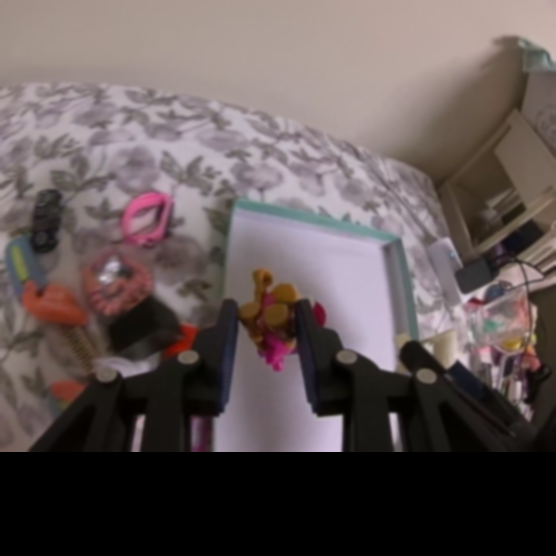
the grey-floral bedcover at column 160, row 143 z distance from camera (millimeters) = 318
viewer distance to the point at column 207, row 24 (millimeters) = 321
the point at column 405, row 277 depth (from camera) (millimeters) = 320
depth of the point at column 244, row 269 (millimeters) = 273
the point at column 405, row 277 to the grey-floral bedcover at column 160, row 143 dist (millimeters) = 366
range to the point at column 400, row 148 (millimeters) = 525
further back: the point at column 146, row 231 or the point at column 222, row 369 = point at column 146, row 231
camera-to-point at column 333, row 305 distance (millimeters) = 288
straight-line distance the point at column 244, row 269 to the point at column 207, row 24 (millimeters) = 373
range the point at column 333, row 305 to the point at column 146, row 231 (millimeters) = 219
